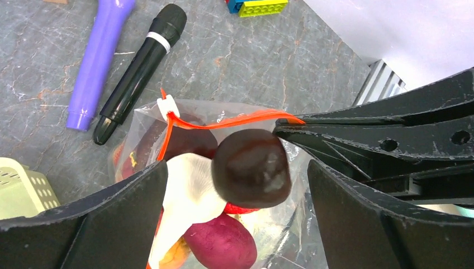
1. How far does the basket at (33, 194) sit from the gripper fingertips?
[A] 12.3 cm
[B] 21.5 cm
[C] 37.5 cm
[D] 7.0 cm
B
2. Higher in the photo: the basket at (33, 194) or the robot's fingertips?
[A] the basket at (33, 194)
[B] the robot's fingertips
B
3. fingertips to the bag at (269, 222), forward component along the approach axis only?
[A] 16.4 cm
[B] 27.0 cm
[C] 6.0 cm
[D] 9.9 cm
C
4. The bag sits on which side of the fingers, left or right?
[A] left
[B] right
B
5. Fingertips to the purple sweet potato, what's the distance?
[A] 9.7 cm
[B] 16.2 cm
A
